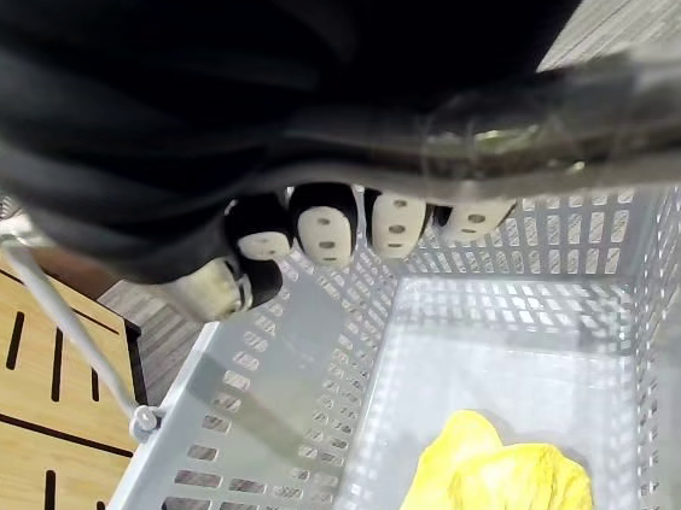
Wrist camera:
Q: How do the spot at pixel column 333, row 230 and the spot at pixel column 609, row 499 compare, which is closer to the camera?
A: spot at pixel column 333, row 230
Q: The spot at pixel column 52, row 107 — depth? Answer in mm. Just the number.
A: 47
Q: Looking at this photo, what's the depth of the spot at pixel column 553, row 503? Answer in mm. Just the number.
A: 228
